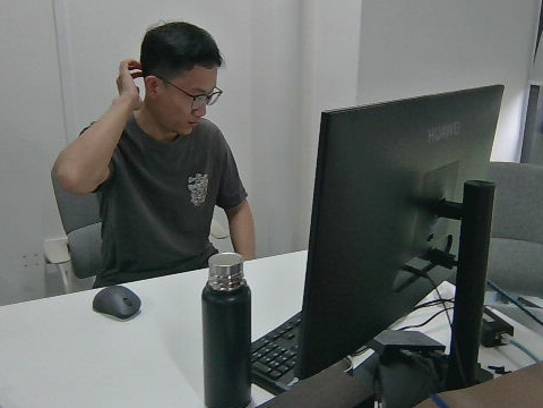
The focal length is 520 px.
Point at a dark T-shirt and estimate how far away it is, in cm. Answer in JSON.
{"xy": [162, 190], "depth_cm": 143.2}
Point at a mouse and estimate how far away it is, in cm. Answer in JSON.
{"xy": [114, 300], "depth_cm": 101.7}
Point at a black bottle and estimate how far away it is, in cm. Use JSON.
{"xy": [227, 295], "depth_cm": 70.7}
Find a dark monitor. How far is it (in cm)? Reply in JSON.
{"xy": [393, 159], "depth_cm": 61.9}
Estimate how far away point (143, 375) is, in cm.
83.2
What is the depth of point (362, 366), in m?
0.841
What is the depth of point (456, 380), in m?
0.746
